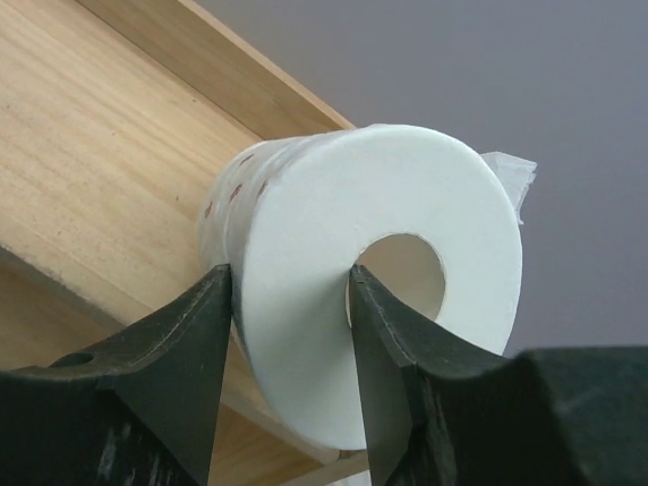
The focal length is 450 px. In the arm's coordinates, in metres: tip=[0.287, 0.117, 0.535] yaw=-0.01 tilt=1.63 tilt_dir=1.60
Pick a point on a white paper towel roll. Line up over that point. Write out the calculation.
White paper towel roll: at (293, 211)
Going straight down, the gripper lands at: (289, 275)
Offset right in the picture ≈ -0.012 m
Offset up in the picture ≈ 0.006 m
Picture right, in the arm's axes = (cos(yaw), sin(yaw)) = (cos(-0.01), sin(-0.01)) = (1.000, -0.010)
Picture up, in the arm's axes = (-sin(yaw), cos(yaw)) = (0.010, 1.000)
Move = offset right × picture right + offset up × picture up = -0.012 × (1.000, -0.010) + 0.006 × (0.010, 1.000) = (-0.012, 0.006) m
Goal = tip + move = (0.287, 0.117) + (-0.012, 0.006) = (0.275, 0.123) m
Distance to move = √((-0.012)² + 0.006²) = 0.013 m
Already lined up (within 0.02 m)? 0.013 < 0.02, so yes
